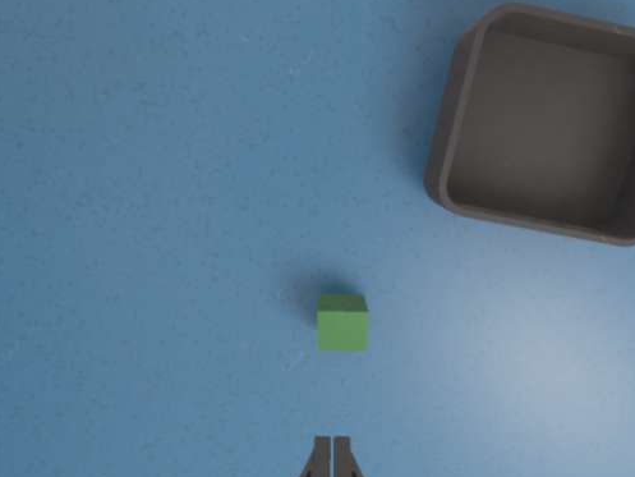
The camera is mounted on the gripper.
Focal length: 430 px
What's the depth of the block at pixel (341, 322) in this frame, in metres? 0.247 m.
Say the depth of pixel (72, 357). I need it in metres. 0.288 m.
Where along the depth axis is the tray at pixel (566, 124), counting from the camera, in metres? 0.247 m.
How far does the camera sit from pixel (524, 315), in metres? 0.275 m.
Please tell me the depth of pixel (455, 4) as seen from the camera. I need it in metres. 0.238 m.
